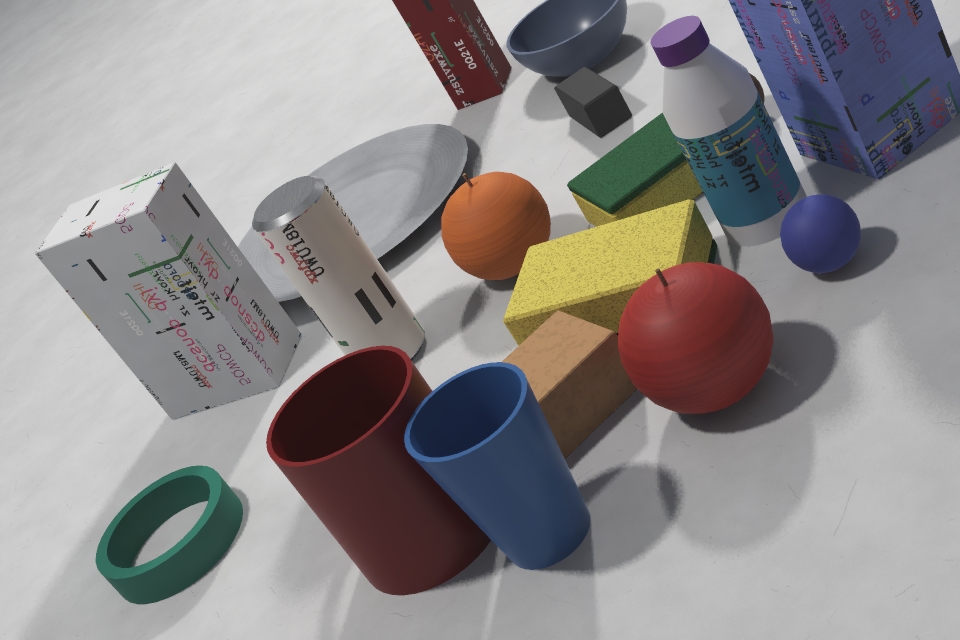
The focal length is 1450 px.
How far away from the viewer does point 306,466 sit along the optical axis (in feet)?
2.341

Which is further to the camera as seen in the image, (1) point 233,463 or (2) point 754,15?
(1) point 233,463

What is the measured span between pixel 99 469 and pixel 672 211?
0.467m

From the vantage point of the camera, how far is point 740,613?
63.6cm

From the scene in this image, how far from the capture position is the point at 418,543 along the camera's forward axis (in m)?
0.739

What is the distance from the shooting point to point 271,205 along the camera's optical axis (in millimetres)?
900

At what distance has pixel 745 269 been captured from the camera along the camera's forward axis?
836mm

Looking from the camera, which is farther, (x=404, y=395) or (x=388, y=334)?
(x=388, y=334)

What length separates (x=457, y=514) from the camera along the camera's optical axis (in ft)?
2.442

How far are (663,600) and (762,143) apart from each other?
28.5 cm

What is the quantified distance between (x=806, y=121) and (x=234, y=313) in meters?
0.398

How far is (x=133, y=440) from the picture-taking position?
41.55 inches

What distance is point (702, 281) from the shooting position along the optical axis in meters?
0.720

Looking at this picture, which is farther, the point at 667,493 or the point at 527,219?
the point at 527,219

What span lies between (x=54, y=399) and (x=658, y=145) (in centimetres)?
55.5

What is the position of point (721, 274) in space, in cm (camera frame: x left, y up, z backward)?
(-12.1, 2.3, -72.6)

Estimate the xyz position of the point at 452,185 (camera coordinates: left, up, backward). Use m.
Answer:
(0.021, 0.101, -1.084)
